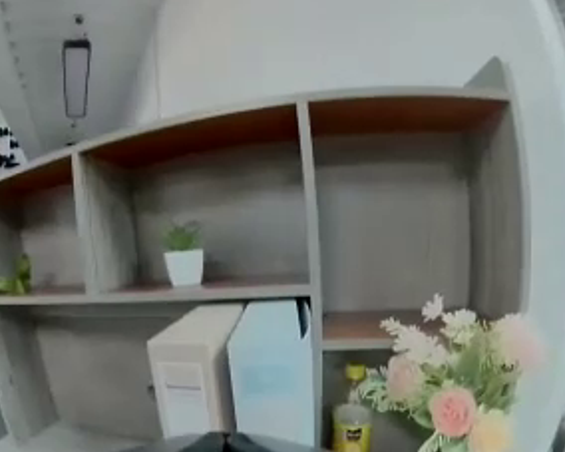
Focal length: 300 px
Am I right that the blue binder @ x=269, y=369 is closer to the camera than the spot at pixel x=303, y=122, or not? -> Yes
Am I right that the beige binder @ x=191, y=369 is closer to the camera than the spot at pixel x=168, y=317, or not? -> Yes
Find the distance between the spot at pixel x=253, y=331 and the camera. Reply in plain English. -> The camera sees the spot at pixel x=253, y=331 at a depth of 24.3cm.
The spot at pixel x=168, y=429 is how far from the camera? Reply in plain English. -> From the lens, the spot at pixel x=168, y=429 is about 21.7cm away.
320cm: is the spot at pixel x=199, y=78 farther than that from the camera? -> No
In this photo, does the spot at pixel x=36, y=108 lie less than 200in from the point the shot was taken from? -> Yes
